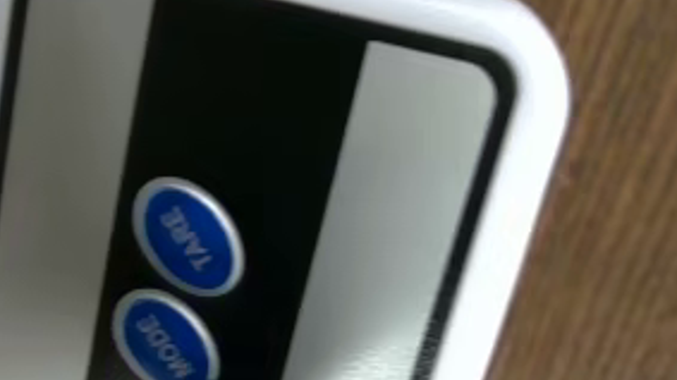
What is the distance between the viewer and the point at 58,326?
9.3 cm

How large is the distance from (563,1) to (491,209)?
2.8 cm

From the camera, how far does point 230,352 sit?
3.69 inches

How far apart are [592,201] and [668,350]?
0.89 inches

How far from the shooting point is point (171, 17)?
8.2 centimetres

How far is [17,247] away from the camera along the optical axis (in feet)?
0.29

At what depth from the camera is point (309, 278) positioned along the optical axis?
0.09m

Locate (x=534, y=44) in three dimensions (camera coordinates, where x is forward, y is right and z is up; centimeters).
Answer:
(8.4, 2.1, 1.6)

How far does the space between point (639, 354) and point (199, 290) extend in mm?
59

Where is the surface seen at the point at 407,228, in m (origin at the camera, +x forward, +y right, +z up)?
(0.089, 0.008, -0.004)

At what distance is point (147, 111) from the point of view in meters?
0.09

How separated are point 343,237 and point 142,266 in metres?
0.02

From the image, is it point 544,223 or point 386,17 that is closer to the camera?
point 386,17

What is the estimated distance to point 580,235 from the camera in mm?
103

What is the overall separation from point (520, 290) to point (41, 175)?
0.206 feet

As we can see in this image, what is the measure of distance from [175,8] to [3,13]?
20 millimetres

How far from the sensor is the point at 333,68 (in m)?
0.08

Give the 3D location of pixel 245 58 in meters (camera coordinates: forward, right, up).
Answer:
(0.083, -0.010, 0.014)

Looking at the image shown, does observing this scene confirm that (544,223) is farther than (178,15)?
Yes

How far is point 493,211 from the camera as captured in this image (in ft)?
0.29
